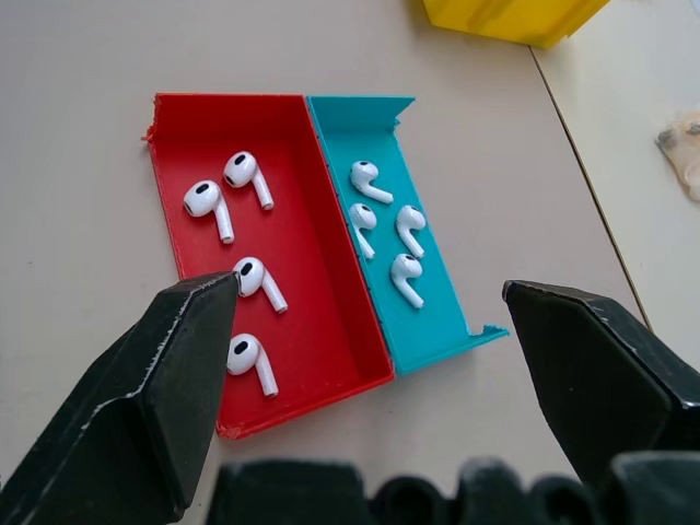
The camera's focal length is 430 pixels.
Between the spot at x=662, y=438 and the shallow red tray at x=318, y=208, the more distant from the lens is the shallow red tray at x=318, y=208.
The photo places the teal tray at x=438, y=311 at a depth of 241 millimetres.
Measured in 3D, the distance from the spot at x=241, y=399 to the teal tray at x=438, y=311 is 116 millimetres.
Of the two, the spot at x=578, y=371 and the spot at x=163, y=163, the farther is the spot at x=163, y=163.
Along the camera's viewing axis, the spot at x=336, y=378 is 204 millimetres out.
